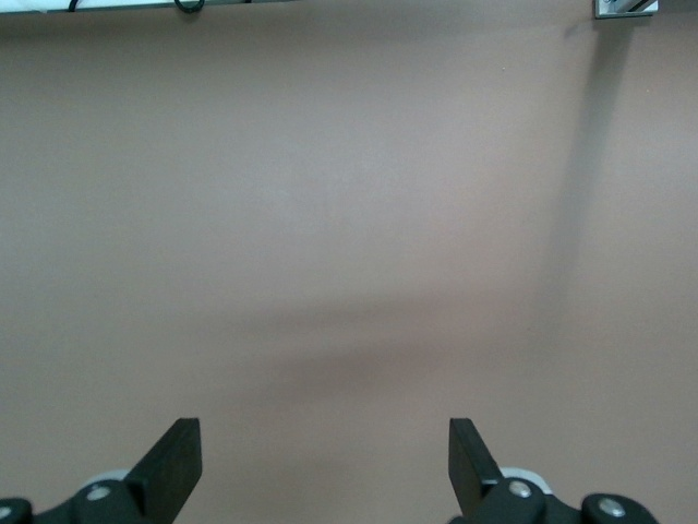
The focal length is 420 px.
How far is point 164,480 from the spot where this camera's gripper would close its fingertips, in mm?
61

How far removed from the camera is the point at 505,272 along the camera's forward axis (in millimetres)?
590

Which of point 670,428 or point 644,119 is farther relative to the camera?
point 670,428

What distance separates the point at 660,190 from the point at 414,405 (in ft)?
1.499

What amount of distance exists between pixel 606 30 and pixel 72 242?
76.8 cm

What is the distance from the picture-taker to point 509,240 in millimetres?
585

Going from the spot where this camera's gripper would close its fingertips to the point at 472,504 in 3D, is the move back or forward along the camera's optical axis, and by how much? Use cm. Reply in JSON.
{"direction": "back", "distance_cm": 4.7}

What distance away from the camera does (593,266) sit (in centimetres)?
59.4

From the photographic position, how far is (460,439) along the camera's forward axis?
0.444 feet

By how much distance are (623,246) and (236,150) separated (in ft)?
1.809

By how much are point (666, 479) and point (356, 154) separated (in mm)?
669

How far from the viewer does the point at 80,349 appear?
1.909 ft

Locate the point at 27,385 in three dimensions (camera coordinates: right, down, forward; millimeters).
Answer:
(-453, 166, 584)

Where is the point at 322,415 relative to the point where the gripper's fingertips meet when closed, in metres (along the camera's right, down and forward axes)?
(-0.033, 0.150, 0.440)

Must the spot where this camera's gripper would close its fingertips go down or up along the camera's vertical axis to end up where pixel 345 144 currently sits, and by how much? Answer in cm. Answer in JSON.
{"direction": "up", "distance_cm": 22.4}

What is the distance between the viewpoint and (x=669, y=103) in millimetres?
569

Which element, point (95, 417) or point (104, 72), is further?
point (95, 417)

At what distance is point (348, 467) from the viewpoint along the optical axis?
61.4cm

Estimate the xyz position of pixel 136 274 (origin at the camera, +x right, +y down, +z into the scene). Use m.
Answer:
(-0.294, 0.011, 0.573)

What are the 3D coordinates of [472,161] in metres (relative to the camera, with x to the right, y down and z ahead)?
(0.163, -0.143, 0.570)

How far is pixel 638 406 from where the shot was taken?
24.40 inches

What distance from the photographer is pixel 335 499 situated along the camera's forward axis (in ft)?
2.029

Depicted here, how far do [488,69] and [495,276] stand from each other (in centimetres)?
27.8

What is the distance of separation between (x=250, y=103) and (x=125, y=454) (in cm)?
52.1
